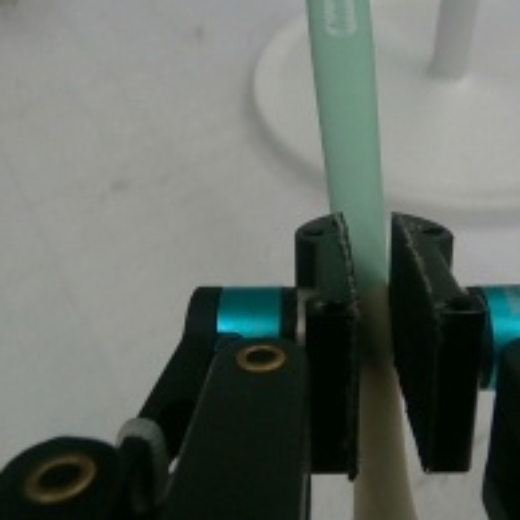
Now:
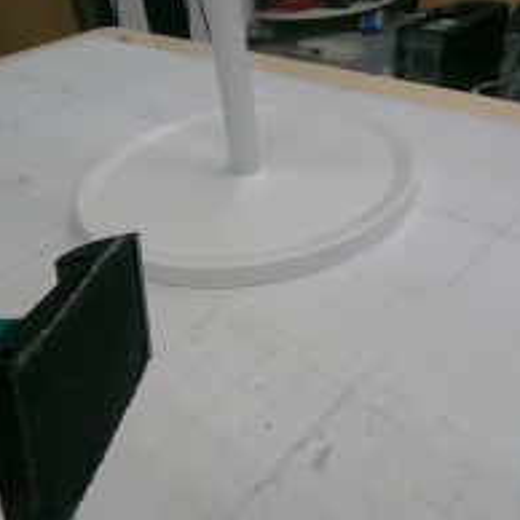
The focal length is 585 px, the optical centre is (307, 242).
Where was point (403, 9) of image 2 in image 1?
out of view
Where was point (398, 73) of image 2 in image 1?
out of view
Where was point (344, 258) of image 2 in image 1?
out of view
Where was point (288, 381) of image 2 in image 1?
hidden
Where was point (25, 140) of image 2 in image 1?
out of view
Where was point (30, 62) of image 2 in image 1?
out of view
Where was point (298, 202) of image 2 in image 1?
[507, 132]
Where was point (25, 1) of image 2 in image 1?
out of view
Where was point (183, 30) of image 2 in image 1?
out of view
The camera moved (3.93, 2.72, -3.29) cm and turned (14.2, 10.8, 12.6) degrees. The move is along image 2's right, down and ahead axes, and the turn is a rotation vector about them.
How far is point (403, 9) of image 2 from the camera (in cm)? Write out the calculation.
Match in image 1: out of view, so can't triangulate
Depth: about 307.2 cm
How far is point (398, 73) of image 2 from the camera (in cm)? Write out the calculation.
Match in image 1: out of view, so can't triangulate
Depth: about 176.9 cm
